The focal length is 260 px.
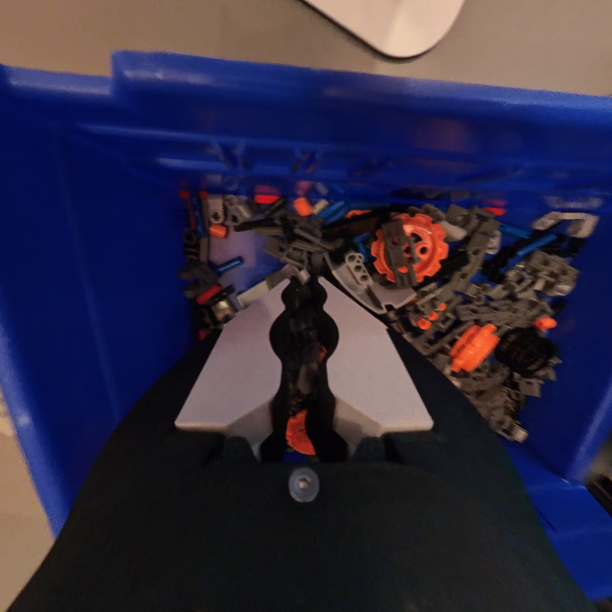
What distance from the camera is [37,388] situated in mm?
67

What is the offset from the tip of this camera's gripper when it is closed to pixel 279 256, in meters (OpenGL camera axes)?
(-0.016, 0.014, -0.001)

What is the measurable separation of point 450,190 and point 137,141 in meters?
0.13

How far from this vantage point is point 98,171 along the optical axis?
0.08 metres

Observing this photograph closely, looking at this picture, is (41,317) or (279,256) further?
(279,256)

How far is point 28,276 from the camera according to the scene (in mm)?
63

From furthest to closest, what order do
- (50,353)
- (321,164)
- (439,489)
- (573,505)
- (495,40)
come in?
1. (573,505)
2. (495,40)
3. (321,164)
4. (50,353)
5. (439,489)

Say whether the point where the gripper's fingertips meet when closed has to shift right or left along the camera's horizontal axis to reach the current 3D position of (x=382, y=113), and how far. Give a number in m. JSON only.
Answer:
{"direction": "right", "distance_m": 0.017}

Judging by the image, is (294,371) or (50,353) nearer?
(50,353)

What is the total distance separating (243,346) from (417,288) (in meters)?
0.12

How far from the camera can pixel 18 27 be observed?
0.12 metres

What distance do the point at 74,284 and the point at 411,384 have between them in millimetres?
103

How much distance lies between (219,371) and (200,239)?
0.312 feet

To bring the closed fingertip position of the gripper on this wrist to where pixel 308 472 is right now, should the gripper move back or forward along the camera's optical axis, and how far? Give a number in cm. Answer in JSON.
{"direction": "back", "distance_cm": 10.0}

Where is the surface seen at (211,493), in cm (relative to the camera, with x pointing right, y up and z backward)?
(-1.8, -3.5, -4.8)

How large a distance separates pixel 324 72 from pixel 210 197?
10.5 cm

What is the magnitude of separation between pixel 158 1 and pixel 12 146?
12.0 centimetres

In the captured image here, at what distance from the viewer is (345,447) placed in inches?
6.68

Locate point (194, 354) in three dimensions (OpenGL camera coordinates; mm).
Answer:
(-36, -16, -84)

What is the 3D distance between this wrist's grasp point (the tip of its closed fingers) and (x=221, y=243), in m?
0.06

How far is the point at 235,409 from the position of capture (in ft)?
0.22

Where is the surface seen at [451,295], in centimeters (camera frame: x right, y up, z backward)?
(9.7, 0.7, -17.0)

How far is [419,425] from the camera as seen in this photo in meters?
0.06

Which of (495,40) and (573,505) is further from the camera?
(573,505)

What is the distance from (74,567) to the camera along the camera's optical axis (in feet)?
0.14

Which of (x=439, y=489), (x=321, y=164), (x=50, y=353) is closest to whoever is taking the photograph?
(x=439, y=489)

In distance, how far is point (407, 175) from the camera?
0.329 ft
